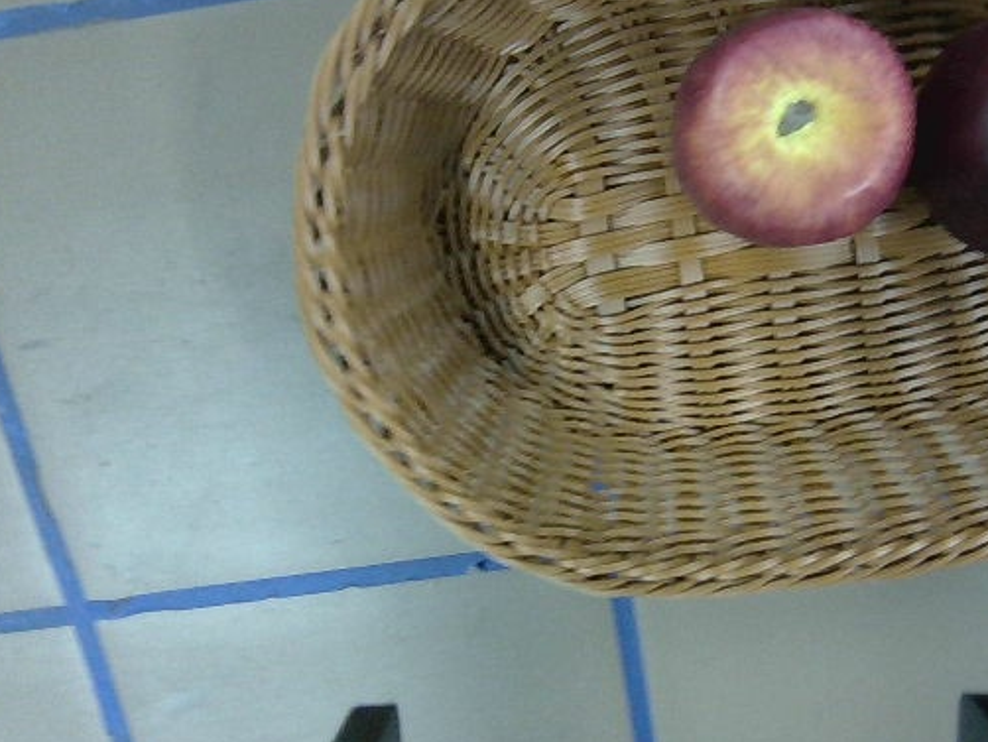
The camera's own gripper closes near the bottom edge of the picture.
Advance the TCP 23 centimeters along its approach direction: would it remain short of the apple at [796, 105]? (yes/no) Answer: no
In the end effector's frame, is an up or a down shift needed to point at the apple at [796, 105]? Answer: up
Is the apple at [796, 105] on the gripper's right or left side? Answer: right
